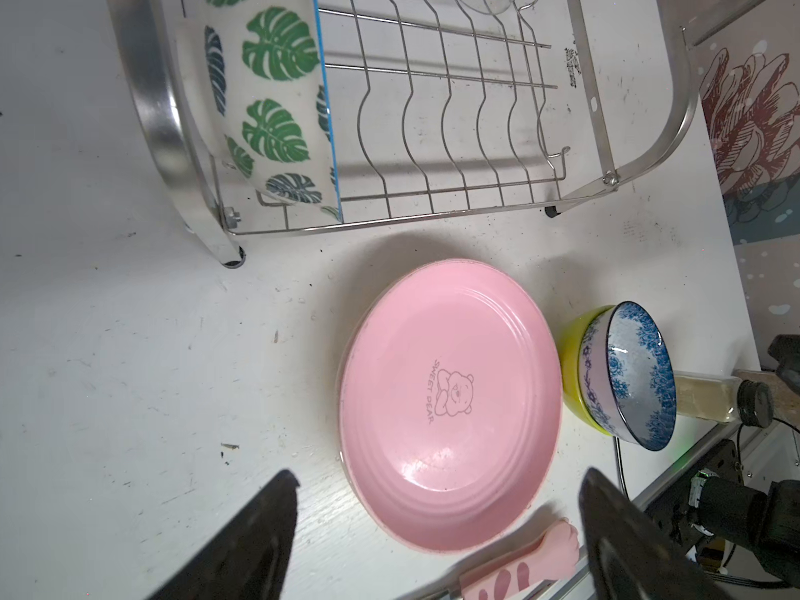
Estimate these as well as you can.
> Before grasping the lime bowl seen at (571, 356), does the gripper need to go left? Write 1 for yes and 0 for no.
0
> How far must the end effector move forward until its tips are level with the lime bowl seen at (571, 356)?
Approximately 18.3 centimeters.
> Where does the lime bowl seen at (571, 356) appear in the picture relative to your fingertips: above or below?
Above.
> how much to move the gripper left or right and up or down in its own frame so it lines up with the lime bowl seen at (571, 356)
12.4 centimeters right and 9.8 centimeters down.
